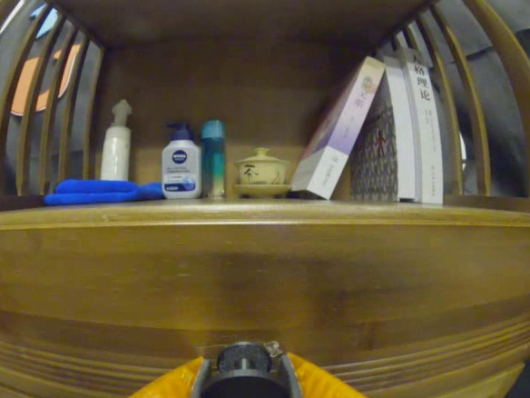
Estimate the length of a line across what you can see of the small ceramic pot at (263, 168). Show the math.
Actual size ≈ 7.1 cm
Opposite edges: (237, 165), (287, 165)
Size in the image = 287 - 237 = 50 px
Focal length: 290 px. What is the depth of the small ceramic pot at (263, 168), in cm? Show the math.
Distance = focal length × actual size / size in the image = 290 × 7.1 / 50 = 41.2 cm
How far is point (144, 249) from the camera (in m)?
0.13
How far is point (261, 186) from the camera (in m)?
0.40
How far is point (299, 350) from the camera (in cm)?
14.1
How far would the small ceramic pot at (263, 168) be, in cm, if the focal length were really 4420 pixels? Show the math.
Distance = focal length × actual size / size in the image = 4420 × 7.1 / 50 = 627.6 cm
